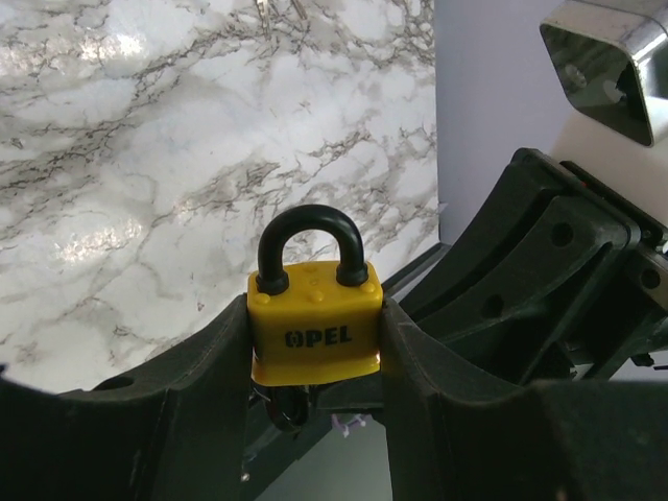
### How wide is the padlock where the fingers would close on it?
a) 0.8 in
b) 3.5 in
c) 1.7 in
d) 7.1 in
c)

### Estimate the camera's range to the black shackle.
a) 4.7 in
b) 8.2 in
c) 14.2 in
a)

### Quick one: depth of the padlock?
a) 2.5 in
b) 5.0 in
b)

